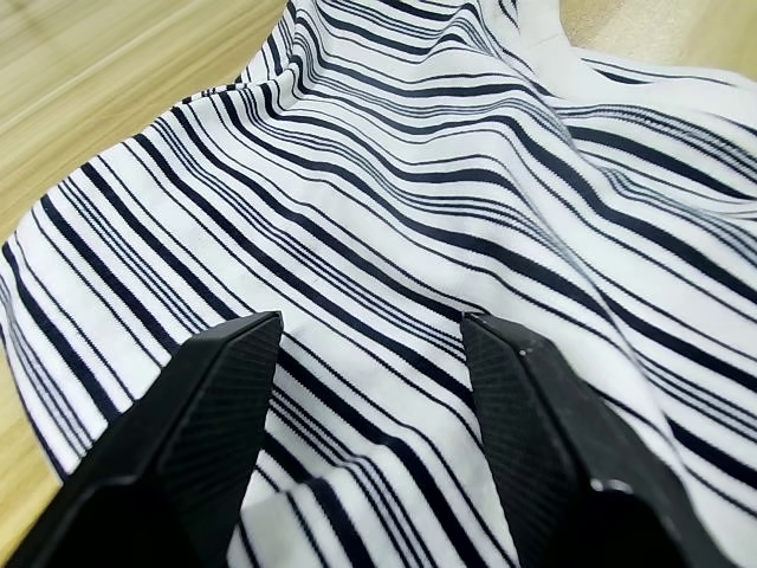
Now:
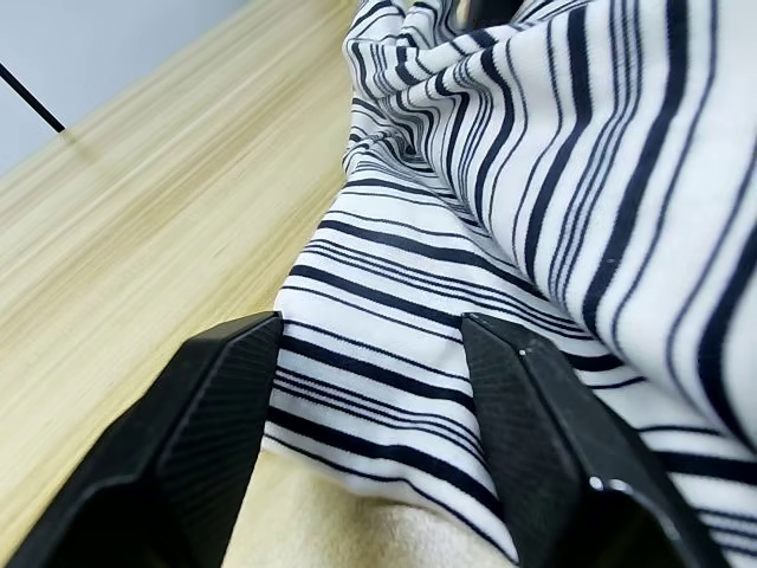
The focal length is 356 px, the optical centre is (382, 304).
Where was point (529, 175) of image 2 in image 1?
moved
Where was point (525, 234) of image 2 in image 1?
moved
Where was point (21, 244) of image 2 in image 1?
out of view
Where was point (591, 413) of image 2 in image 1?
on the gripper
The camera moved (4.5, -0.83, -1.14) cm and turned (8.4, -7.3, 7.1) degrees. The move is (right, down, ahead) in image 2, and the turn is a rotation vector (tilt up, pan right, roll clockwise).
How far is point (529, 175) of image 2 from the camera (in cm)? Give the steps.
Match in image 1: it moved, so can't triangulate
Depth ≈ 9.0 cm
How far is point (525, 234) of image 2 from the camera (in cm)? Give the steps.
Match in image 1: it moved, so can't triangulate
Depth ≈ 9.7 cm
